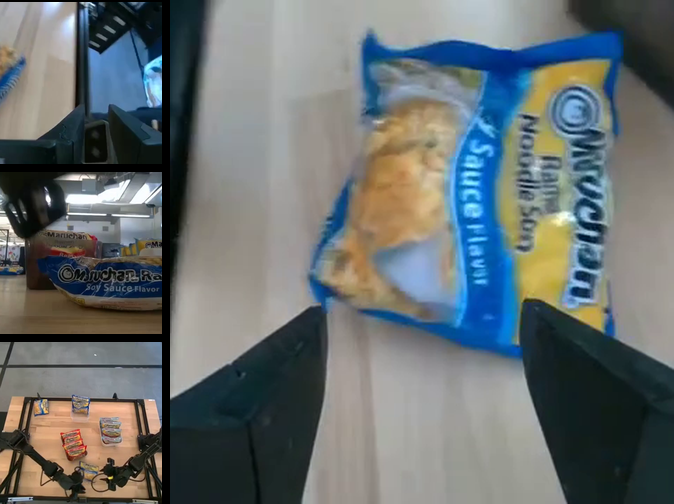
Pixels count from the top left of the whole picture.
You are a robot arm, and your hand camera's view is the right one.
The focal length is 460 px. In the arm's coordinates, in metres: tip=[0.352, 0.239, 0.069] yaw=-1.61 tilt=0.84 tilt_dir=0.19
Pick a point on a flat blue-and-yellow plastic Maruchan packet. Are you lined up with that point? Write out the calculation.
Flat blue-and-yellow plastic Maruchan packet: at (467, 182)
Spot straight below the gripper: (451, 379)
Offset right in the picture ≈ 0.014 m
Offset up in the picture ≈ 0.058 m
Picture right, in the arm's axes = (cos(yaw), sin(yaw)) = (cos(-1.61), sin(-1.61)) = (-0.039, -0.999)
Picture up, in the arm's axes = (-sin(yaw), cos(yaw)) = (0.999, -0.039)
Move = offset right × picture right + offset up × picture up = 0.014 × (-0.039, -0.999) + 0.058 × (0.999, -0.039) = (0.057, -0.016) m
Target = tip + move = (0.352, 0.239) + (0.057, -0.016) = (0.409, 0.223) m
Length of the move = √(0.057² + (-0.016)²) = 0.059 m
Lined up (within 0.02 m)? 0.059 ≥ 0.02, so no
